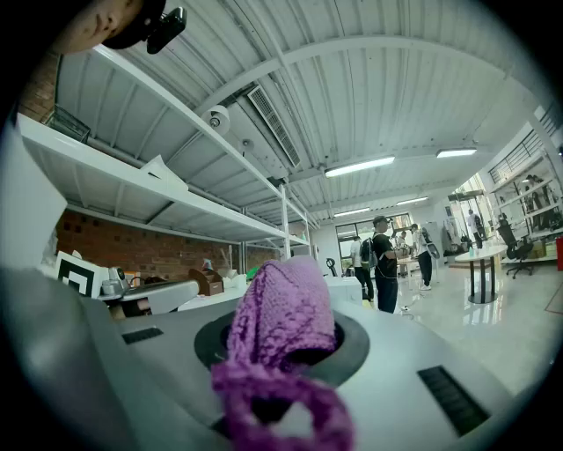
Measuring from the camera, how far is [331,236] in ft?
17.594

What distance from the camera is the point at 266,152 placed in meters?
1.659

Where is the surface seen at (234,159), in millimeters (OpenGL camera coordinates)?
(-345, 461, -830)

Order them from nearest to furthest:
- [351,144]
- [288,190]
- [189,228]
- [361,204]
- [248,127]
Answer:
1. [189,228]
2. [248,127]
3. [351,144]
4. [288,190]
5. [361,204]

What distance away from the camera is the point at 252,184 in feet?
3.803

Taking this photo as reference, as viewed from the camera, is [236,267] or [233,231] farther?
[236,267]

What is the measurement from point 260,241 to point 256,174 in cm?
104.7

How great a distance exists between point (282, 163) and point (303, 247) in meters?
1.938

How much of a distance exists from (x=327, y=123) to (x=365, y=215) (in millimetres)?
4344

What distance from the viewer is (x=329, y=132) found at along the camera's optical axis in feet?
5.644

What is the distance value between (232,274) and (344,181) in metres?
3.248

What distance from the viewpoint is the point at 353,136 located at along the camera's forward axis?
1.761 m

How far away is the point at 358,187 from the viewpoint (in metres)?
3.324

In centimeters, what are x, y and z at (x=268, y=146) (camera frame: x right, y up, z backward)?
(-20.2, 103.9, -156.8)

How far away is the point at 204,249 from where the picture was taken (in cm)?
115.4

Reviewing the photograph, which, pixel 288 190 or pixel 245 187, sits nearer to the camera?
pixel 245 187

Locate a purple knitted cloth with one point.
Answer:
(283, 307)

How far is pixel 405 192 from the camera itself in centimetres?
321.0
